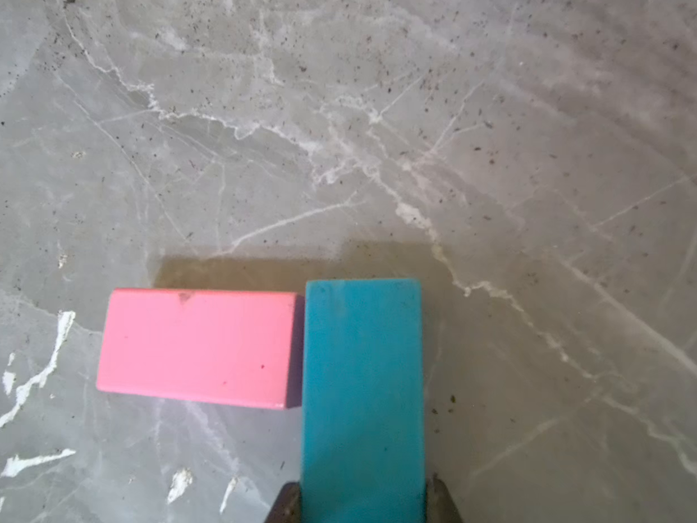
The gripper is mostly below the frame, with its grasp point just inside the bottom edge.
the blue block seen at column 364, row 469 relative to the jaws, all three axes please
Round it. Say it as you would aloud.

right: zero centimetres, up: two centimetres, back: one centimetre

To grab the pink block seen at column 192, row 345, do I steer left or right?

left

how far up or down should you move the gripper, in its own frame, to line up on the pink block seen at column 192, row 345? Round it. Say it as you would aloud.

up: three centimetres

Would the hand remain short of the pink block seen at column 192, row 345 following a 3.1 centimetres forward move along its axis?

nope

